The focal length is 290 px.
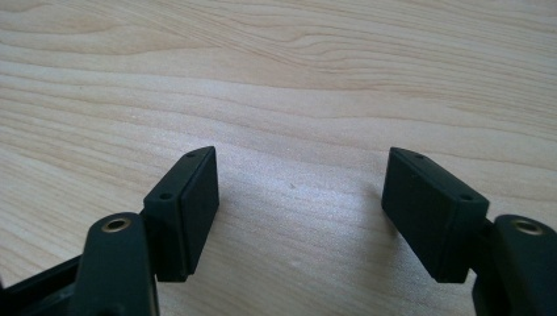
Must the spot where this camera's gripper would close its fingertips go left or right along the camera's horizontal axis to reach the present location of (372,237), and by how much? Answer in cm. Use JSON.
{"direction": "right", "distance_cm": 2.5}

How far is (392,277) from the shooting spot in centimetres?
9.5

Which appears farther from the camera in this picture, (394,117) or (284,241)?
(394,117)

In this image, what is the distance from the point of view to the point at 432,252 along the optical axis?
0.071m

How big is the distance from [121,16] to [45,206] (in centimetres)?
10.8

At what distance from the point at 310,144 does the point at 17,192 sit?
0.376 ft

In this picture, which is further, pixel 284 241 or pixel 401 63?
pixel 401 63

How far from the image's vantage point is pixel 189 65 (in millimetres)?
139

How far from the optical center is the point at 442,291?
0.302ft

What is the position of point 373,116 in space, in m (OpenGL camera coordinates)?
(0.043, 0.019, -0.126)

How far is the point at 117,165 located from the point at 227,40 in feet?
0.268

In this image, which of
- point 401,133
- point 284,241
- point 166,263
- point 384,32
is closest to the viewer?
point 166,263

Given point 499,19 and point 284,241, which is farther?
point 499,19

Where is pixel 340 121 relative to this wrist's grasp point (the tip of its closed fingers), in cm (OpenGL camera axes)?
(1.9, 2.4, -1.2)

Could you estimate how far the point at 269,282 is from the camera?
0.094 meters

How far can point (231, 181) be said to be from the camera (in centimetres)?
11.1

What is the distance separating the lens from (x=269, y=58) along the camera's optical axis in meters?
0.141

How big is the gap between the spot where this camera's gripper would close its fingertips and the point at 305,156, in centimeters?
1.0

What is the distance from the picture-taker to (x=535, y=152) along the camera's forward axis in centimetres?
11.8

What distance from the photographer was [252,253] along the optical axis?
0.098m

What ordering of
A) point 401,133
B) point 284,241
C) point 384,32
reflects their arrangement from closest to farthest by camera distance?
point 284,241 → point 401,133 → point 384,32

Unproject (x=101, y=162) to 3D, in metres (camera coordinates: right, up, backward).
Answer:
(-0.070, -0.002, -0.114)

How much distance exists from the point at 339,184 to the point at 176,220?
0.065m

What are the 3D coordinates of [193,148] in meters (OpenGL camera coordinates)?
(-0.034, 0.004, -0.117)

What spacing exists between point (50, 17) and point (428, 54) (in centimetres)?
20.2

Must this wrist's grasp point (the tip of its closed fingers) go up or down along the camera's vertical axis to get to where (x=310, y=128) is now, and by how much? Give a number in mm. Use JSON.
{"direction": "up", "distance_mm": 21}
